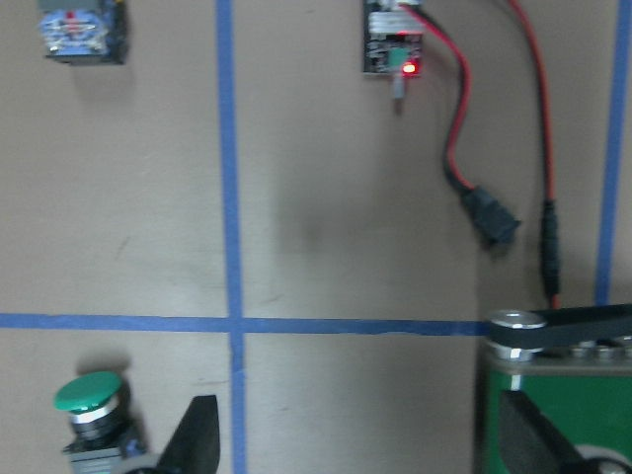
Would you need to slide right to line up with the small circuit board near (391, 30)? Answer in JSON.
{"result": true}
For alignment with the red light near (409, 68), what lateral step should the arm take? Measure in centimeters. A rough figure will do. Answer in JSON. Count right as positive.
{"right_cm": 4}
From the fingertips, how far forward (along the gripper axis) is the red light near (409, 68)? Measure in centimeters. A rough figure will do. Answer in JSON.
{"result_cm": 12}
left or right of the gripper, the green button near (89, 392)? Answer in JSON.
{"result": "left"}
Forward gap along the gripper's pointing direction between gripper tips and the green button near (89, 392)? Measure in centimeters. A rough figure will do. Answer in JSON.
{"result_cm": 11}
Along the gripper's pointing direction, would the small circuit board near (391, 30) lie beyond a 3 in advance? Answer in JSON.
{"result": true}
